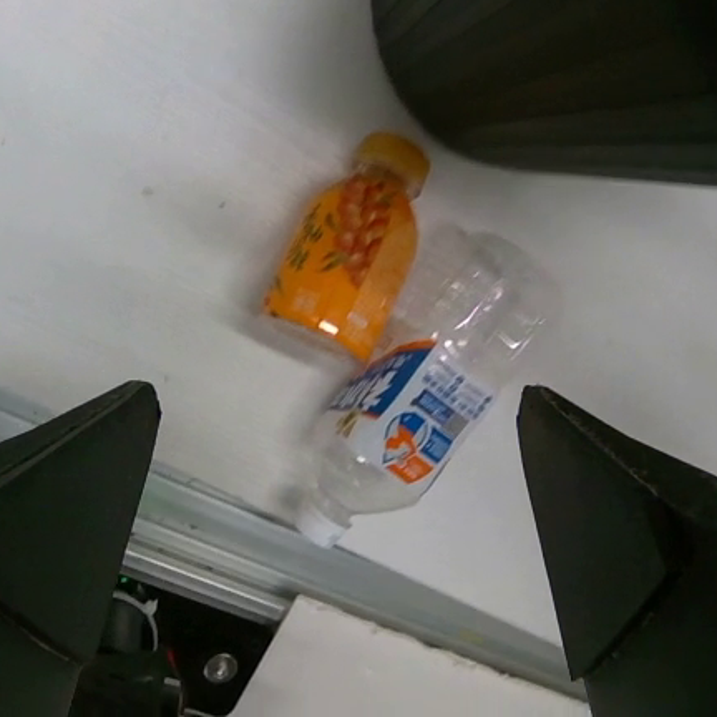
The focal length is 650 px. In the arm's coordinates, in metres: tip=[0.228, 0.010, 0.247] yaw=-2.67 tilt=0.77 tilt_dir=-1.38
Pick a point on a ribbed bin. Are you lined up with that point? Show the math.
Ribbed bin: pixel (623, 48)
Where the gripper would land if it went straight down: (245, 293)
Error right in the picture ≈ 0.081 m
Error up in the picture ≈ 0.084 m
Picture right, in the arm's axes = (cos(yaw), sin(yaw)) = (cos(-2.67), sin(-2.67)) = (-0.891, -0.454)
Picture up, in the arm's axes = (-sin(yaw), cos(yaw)) = (0.454, -0.891)
Move = error right * picture right + error up * picture up = 0.081 * (-0.891, -0.454) + 0.084 * (0.454, -0.891) = (-0.034, -0.112) m
Goal = tip + move = (0.228, 0.010) + (-0.034, -0.112) = (0.194, -0.102) m
Length of the move = sqrt((-0.034)^2 + (-0.112)^2) = 0.117 m
Lined up (within 0.02 m)? 0.117 >= 0.02, so no
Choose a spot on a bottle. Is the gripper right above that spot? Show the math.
Bottle: pixel (349, 256)
Where the gripper would land if it went straight down: (245, 293)
Error right in the picture ≈ 0.044 m
Error up in the picture ≈ 0.023 m
Picture right, in the arm's axes = (cos(yaw), sin(yaw)) = (cos(-2.67), sin(-2.67)) = (-0.891, -0.454)
Picture up, in the arm's axes = (-sin(yaw), cos(yaw)) = (0.454, -0.891)
Move = error right * picture right + error up * picture up = 0.044 * (-0.891, -0.454) + 0.023 * (0.454, -0.891) = (-0.029, -0.040) m
Goal = tip + move = (0.228, 0.010) + (-0.029, -0.040) = (0.199, -0.030) m
Length of the move = sqrt((-0.029)^2 + (-0.040)^2) = 0.049 m
Lined up (within 0.02 m)? 0.049 >= 0.02, so no
